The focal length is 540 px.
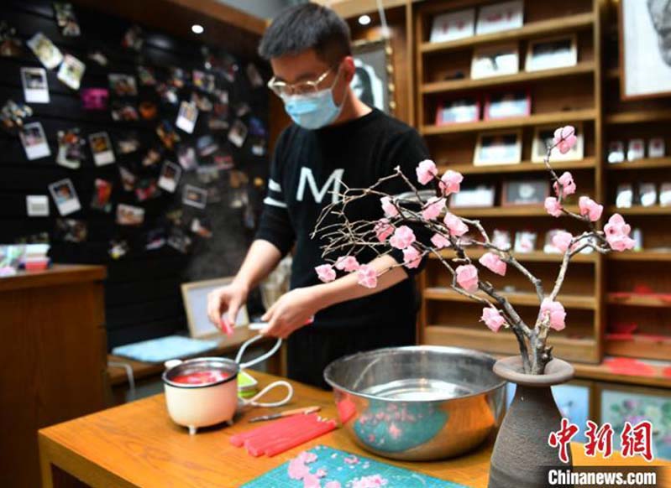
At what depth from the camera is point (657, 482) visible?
0.82m

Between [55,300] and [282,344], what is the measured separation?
3.94 ft

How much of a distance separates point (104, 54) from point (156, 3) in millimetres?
372

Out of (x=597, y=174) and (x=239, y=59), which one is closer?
(x=597, y=174)

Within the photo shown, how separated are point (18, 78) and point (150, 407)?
1.84 m

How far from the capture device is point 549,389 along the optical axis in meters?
0.71

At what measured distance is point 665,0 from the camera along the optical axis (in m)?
2.33

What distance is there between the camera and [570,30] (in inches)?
106

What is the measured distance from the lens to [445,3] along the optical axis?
296cm

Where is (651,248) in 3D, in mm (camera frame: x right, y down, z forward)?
(1560, 23, 2683)

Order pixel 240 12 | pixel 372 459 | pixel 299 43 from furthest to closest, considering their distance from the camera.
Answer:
pixel 240 12 → pixel 299 43 → pixel 372 459

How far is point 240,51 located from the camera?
3456 millimetres

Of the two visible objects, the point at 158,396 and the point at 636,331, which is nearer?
the point at 158,396

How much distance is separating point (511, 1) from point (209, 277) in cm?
229

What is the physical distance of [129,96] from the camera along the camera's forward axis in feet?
9.35

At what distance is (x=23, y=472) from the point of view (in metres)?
1.91

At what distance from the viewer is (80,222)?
2.63 m

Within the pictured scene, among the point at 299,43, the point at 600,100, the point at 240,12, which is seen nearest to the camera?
the point at 299,43

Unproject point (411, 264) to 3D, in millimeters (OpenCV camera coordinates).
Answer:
(111, 30, 801)

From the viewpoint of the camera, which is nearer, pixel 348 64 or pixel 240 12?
pixel 348 64

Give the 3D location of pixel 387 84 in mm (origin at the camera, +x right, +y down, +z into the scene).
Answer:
(303, -931, 3161)

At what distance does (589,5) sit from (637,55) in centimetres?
46

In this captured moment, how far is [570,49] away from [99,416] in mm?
2632
